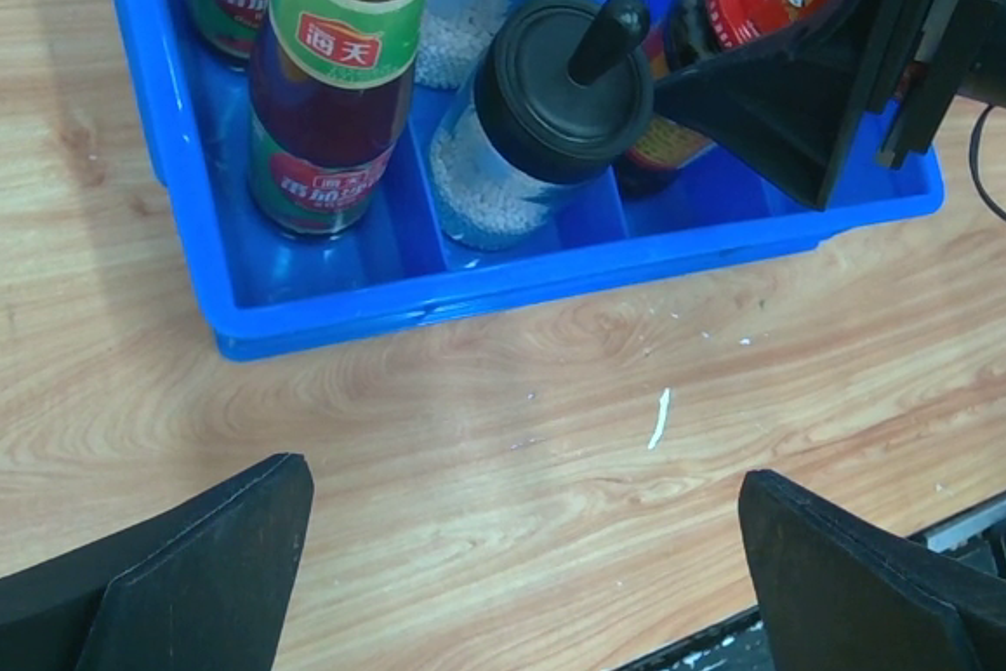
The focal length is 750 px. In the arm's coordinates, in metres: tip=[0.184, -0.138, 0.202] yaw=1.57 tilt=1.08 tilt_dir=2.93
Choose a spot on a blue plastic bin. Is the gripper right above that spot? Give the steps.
Blue plastic bin: at (287, 310)
Spot straight below the gripper: (361, 493)
Gap right in the picture ~ -0.041 m
Gap up in the picture ~ 0.057 m
Picture right, in the arm's axes = (cos(yaw), sin(yaw)) = (cos(1.57), sin(1.57)) = (0.001, 1.000)
Picture up, in the arm's axes = (-sin(yaw), cos(yaw)) = (-1.000, 0.001)
Move = gap right * picture right + gap up * picture up = -0.041 * (0.001, 1.000) + 0.057 * (-1.000, 0.001) = (-0.057, -0.041) m
Goal = tip + move = (0.184, -0.138) + (-0.057, -0.041) = (0.127, -0.179) m
Length of the move = sqrt((-0.057)**2 + (-0.041)**2) = 0.070 m
Lined up (within 0.02 m)? 0.070 >= 0.02, so no
